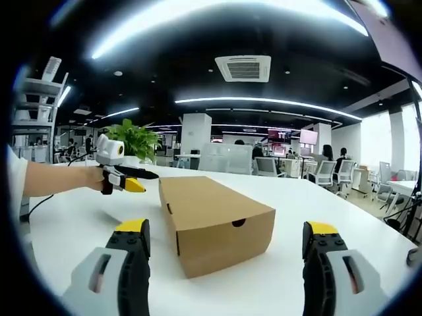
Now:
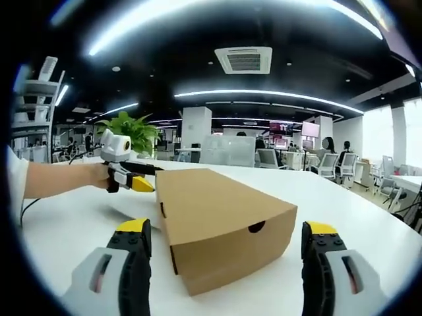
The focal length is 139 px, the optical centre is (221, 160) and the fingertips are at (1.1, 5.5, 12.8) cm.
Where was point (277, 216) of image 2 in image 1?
[255, 216]
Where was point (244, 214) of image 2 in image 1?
[232, 214]
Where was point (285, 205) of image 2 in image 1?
[265, 208]
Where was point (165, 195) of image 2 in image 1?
[170, 198]
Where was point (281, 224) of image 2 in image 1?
[262, 223]
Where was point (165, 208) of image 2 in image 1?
[170, 207]
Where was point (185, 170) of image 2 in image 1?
[185, 177]
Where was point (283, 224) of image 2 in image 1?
[264, 223]
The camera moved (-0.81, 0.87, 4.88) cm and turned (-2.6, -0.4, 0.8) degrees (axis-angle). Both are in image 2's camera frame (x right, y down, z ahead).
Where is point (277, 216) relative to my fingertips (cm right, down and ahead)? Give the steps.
Same point in image 1: (255, 216)
Lens distortion: too large to triangulate
Depth by eye ≈ 13.4 cm
Right of the camera ≈ 6.0 cm
Down from the camera ≈ 6.2 cm
Offset = (right, down, depth) - fingertips = (6.0, 6.2, 13.4) - (1.1, 5.5, 12.8) = (4.9, 0.7, 0.6) cm
Between the fingers? maybe
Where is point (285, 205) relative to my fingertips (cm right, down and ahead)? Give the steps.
Same point in image 1: (265, 208)
Lens distortion: too large to triangulate
Depth by eye ≈ 15.7 cm
Right of the camera ≈ 8.1 cm
Down from the camera ≈ 5.8 cm
Offset = (right, down, depth) - fingertips = (8.1, 5.8, 15.7) - (1.1, 5.5, 12.8) = (7.0, 0.3, 2.9) cm
Between the fingers? no
